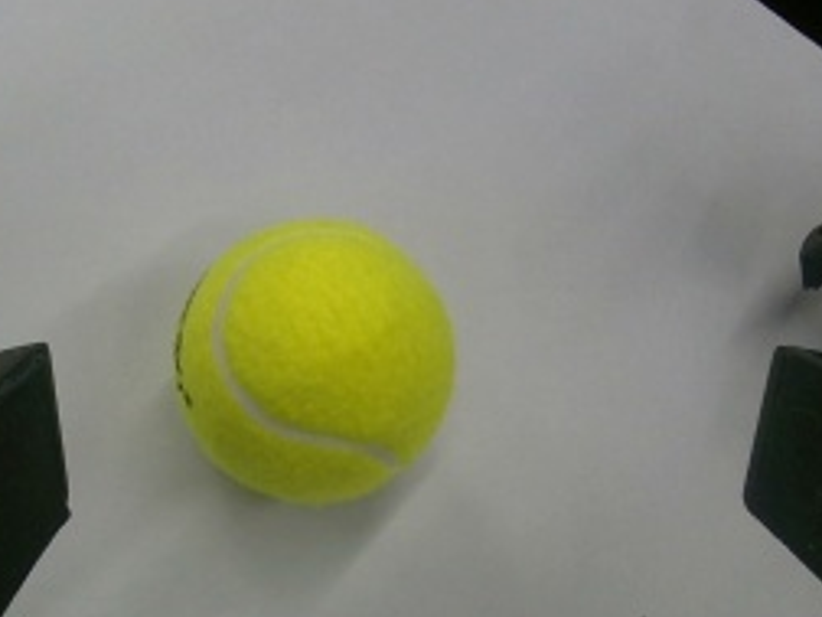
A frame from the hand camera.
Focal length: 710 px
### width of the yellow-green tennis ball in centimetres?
5.9 cm

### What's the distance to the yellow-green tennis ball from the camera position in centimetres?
13.8 cm

